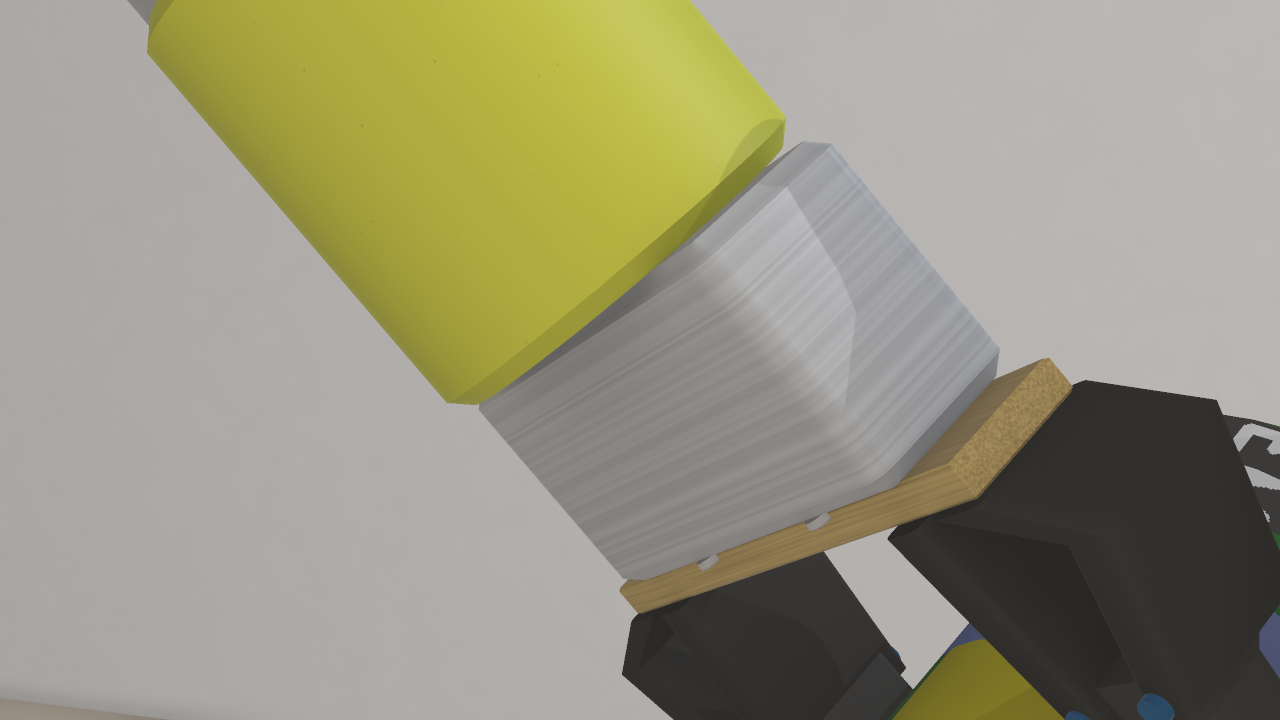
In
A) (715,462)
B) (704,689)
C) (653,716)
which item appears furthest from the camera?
(653,716)

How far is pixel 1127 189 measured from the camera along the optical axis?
2.844m

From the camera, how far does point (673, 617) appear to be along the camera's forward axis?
0.332 meters

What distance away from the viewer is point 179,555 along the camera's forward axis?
3.484 metres

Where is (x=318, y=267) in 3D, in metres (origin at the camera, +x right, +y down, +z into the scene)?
(-0.526, -0.151, 3.318)

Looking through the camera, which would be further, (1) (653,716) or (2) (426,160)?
(1) (653,716)

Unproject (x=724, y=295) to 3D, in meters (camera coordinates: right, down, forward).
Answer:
(0.011, -0.008, 0.264)

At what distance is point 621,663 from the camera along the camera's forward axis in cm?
321.2

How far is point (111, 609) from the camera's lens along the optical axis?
3549mm

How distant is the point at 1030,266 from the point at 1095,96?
256mm

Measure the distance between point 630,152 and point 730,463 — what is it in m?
0.048

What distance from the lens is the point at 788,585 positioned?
0.341 m

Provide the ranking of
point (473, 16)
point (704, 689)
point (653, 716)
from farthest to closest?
point (653, 716)
point (704, 689)
point (473, 16)

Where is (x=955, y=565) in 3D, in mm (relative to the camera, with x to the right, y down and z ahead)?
(42, 27, 269)

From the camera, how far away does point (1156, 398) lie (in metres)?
0.261

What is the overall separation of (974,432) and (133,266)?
3.311 metres

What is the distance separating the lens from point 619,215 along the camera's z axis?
0.890ft

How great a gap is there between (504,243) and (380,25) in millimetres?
33

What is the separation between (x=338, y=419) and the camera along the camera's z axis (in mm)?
3340

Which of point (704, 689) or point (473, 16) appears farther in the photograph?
point (704, 689)

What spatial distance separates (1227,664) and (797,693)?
95 millimetres

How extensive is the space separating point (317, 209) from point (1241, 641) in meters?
0.137

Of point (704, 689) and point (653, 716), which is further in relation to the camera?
point (653, 716)
